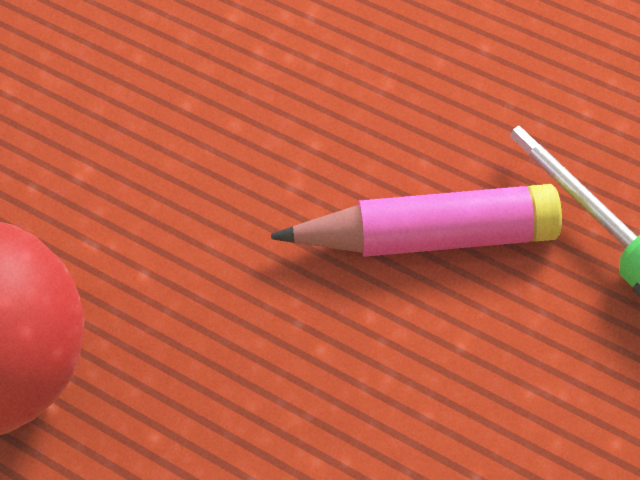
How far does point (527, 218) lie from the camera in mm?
391

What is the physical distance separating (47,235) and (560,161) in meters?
0.173

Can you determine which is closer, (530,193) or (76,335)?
(76,335)

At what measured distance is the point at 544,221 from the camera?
1.285 ft

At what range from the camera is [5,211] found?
0.414 meters

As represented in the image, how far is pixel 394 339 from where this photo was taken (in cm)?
38.7

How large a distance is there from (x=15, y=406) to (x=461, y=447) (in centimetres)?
12.8

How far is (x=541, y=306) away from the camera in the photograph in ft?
1.287

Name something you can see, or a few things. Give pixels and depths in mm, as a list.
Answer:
- marker (436, 222): 390 mm

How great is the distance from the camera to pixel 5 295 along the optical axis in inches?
13.12

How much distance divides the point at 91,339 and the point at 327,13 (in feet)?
0.501

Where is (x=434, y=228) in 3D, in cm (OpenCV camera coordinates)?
(3.6, -0.4, 39.0)

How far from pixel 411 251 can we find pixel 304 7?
0.377 ft

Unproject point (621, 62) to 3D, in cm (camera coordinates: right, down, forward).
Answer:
(10.7, -6.3, 44.4)

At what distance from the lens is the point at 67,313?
0.347 metres

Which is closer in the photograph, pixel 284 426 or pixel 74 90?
pixel 284 426

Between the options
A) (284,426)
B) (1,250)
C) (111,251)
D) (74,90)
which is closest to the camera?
(1,250)

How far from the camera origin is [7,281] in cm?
33.5
